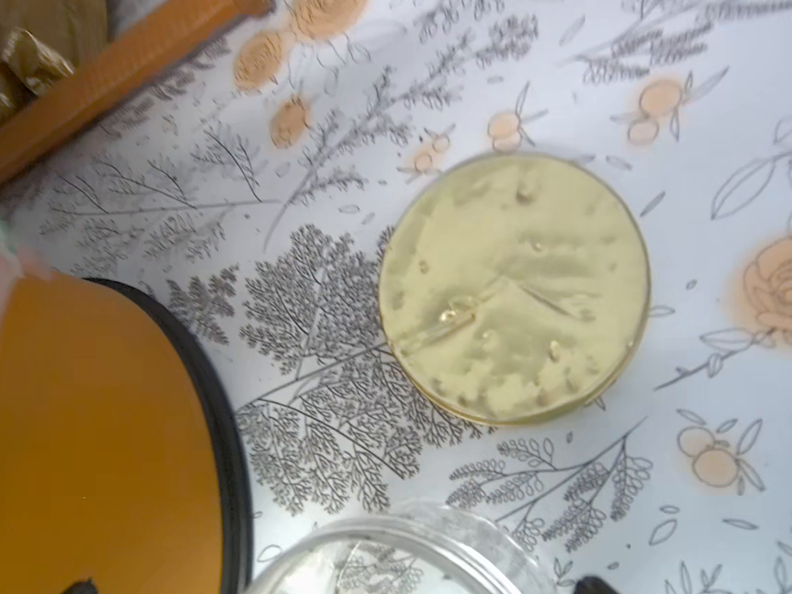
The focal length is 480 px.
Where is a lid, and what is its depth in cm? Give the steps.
Position in the image: (515, 267)
Endpoints: (514, 154), (514, 422)
Size in pixels = 422 - 154 = 268 px
Real size ≈ 8.2 cm
Depth = focal length · real size / size in pixels = 480 · 8.2 / 268 = 14.7 cm
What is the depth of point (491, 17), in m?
0.18
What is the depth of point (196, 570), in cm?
16.3
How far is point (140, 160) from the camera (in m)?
0.25
